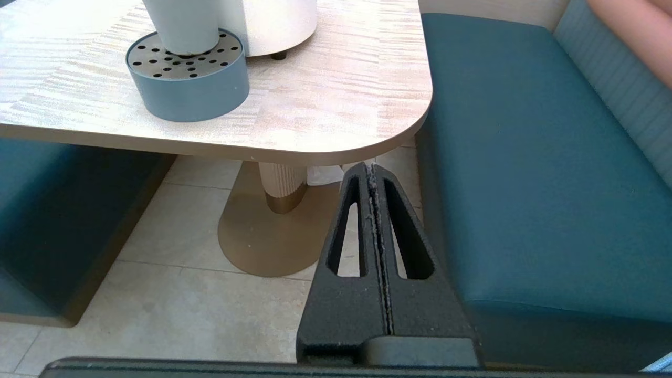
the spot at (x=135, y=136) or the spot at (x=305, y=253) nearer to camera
spot at (x=135, y=136)
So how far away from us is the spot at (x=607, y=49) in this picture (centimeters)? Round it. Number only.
97
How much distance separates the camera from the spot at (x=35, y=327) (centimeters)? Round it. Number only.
93
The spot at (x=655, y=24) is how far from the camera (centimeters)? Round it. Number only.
80
